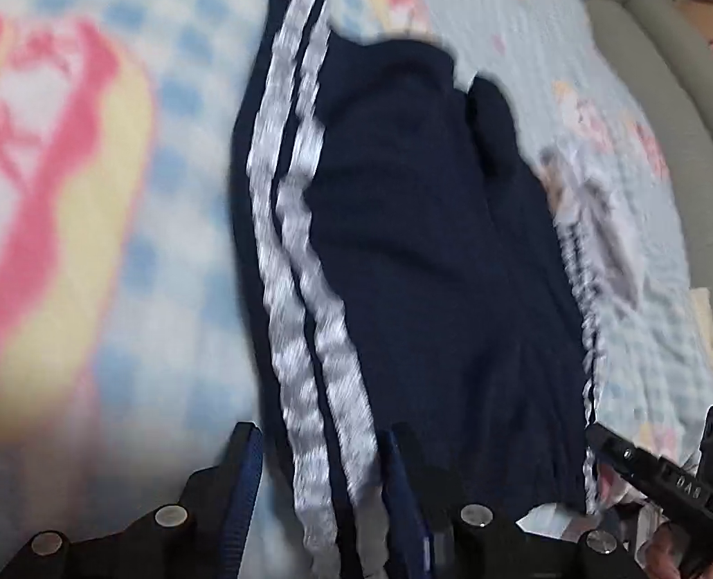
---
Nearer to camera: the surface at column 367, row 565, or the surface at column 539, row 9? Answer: The surface at column 367, row 565.
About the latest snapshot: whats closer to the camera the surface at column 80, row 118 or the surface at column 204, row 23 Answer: The surface at column 80, row 118.
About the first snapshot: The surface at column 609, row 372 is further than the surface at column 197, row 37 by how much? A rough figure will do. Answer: ~9 in.
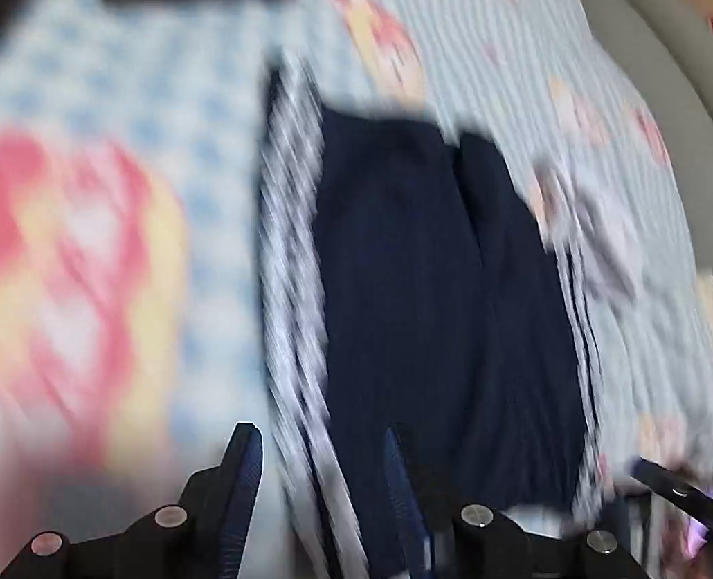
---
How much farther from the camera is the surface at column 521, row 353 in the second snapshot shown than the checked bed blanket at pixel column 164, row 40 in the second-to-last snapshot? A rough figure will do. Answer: 7 in.
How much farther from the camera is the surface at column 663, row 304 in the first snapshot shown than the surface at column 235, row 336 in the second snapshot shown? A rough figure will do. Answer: 13 in.
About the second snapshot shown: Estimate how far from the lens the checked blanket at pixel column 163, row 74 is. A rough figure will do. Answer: ~7 in.
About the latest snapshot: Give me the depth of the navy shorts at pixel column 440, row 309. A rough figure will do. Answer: ~10 in.
